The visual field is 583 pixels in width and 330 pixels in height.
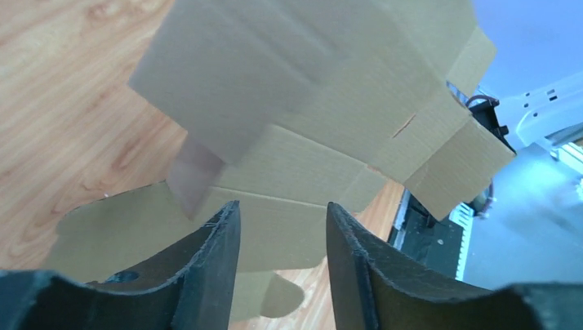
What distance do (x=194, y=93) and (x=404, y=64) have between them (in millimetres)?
134

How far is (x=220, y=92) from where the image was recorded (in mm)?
169

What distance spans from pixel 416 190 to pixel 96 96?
1.357 feet

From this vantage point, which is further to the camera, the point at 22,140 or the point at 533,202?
the point at 533,202

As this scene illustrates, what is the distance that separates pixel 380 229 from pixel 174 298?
0.492 m

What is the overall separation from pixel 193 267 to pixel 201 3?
112 millimetres

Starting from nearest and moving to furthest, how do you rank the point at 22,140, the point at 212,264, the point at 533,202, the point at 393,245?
the point at 212,264 → the point at 22,140 → the point at 393,245 → the point at 533,202

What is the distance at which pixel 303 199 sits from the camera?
0.248 meters

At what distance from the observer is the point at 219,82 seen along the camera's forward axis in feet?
0.544

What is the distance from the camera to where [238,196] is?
20.9 cm

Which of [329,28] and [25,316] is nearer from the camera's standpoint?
[25,316]

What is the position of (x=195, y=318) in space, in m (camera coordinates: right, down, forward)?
(-0.021, 0.034, 0.076)

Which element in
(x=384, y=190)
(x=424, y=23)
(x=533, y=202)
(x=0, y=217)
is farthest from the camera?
(x=533, y=202)

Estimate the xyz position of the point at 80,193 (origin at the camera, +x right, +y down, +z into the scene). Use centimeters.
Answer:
(-24.3, 3.2, 39.9)

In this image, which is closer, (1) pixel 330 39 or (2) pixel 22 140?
(1) pixel 330 39

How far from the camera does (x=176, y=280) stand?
70 millimetres

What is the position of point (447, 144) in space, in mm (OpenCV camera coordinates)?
(139, -18, 318)

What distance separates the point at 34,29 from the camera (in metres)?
0.475

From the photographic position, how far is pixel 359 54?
0.196 metres

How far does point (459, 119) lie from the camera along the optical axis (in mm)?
304

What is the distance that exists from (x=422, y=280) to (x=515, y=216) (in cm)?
68.1

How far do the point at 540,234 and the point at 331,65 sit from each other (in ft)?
2.121

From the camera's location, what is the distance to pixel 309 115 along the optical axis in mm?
201
